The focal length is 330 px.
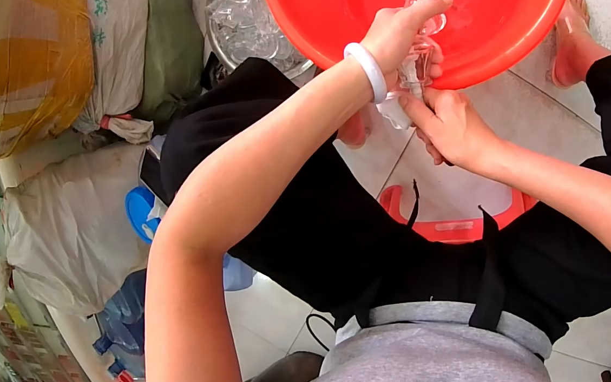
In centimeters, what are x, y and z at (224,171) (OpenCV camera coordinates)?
(-6.5, -1.4, 25.9)

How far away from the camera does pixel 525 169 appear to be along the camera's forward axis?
22.8 cm

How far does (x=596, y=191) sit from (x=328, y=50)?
324 millimetres

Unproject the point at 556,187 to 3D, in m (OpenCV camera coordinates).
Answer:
(0.198, 0.003, 0.210)

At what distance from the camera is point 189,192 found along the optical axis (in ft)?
0.86

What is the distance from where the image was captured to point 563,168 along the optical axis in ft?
0.68

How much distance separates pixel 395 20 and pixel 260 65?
26.2 centimetres

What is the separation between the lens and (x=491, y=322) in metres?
0.28

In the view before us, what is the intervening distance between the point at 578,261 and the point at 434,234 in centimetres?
25.7

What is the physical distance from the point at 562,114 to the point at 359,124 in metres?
0.42

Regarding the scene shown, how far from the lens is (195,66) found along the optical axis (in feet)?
2.48

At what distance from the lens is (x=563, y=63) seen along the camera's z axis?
1.340 feet

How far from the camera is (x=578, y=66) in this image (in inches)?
14.40

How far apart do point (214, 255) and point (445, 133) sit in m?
0.23

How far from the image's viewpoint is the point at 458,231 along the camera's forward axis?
505mm

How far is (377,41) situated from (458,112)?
96 mm

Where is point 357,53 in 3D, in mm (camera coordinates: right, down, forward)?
(41, -115, 261)

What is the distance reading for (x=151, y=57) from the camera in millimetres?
663
